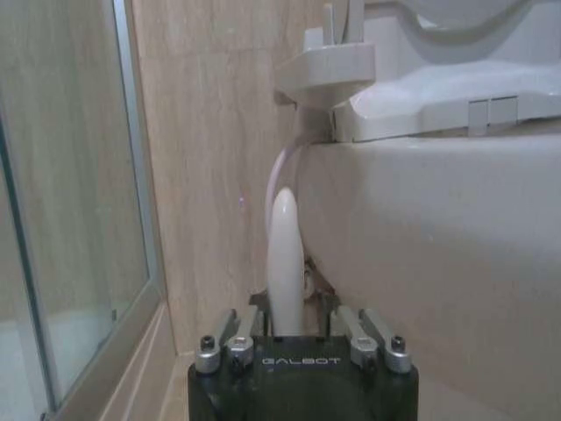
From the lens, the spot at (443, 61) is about 44.6 cm away.
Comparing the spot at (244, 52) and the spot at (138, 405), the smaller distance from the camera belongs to the spot at (138, 405).
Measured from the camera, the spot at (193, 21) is 66.2 cm away.
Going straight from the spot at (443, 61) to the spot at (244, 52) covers 45.4 cm.
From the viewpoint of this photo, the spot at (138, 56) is 63.8 cm away.
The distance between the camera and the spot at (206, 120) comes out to 68.9 cm.
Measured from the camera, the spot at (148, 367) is 59.9 cm away.
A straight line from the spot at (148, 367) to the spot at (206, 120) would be 43.5 cm long.
